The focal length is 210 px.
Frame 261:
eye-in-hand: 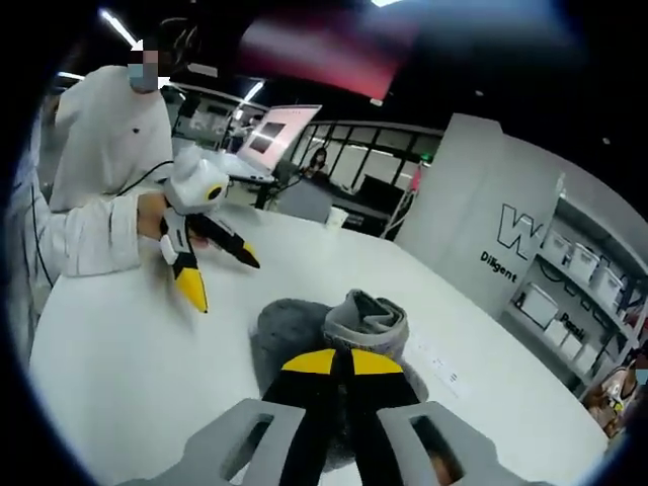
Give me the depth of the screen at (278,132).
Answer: 0.57 metres
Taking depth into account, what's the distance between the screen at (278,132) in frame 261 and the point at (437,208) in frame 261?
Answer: 2.41 metres
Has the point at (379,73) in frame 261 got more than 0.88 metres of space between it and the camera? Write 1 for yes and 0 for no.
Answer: 0
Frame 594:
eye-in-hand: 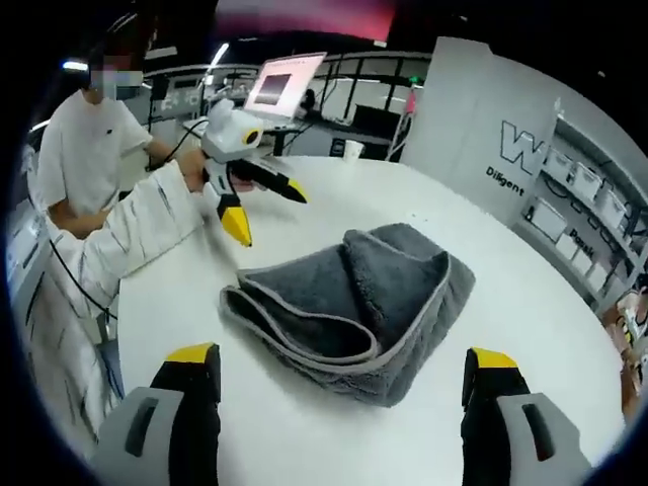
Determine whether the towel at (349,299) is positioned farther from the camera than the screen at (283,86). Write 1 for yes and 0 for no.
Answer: 0
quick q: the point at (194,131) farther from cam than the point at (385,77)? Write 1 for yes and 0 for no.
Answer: 0
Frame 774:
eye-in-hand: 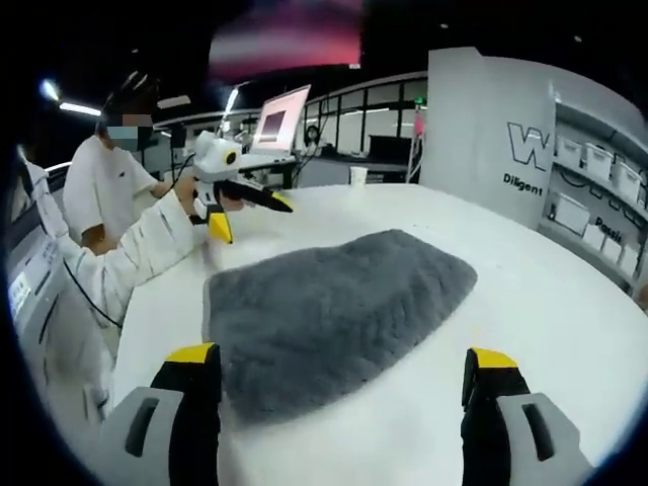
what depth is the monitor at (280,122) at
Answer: 0.62 metres
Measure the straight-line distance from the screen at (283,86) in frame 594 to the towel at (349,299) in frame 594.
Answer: 0.65 metres
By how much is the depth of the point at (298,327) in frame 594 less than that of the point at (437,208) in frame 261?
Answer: 2.29 metres
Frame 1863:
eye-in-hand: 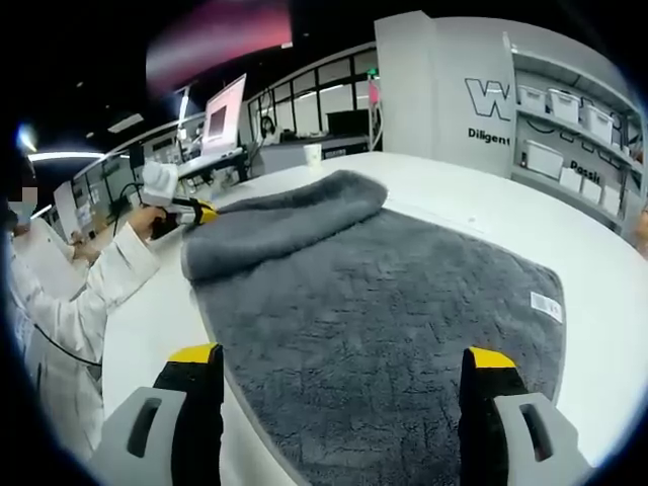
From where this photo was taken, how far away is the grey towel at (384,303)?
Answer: 0.19 metres
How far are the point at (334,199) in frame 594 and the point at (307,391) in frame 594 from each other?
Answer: 0.40 metres
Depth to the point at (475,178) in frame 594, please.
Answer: 2.08 metres
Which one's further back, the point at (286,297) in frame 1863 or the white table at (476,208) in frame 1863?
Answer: the white table at (476,208) in frame 1863
